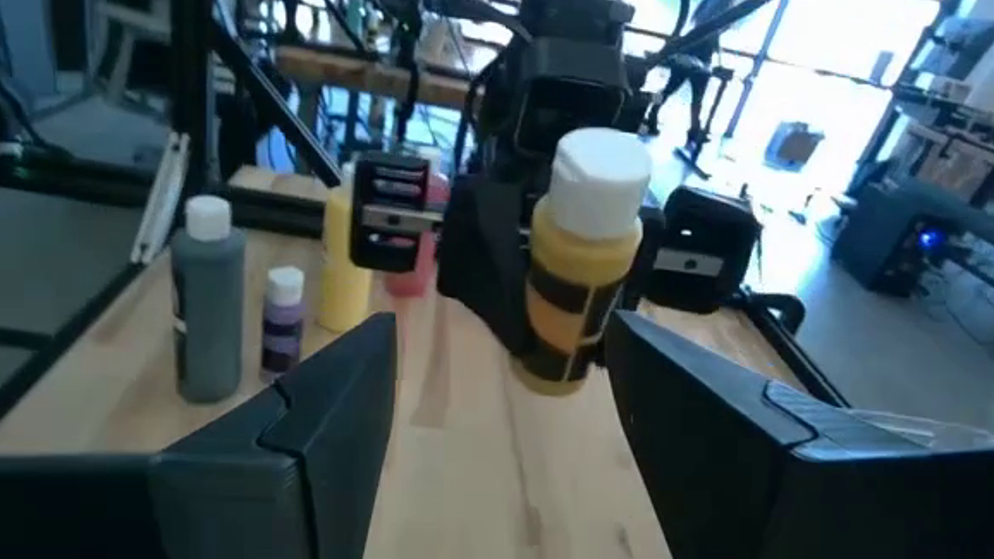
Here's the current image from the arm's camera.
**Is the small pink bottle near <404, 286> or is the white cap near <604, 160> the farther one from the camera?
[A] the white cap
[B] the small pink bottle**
B

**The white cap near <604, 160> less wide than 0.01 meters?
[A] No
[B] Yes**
A

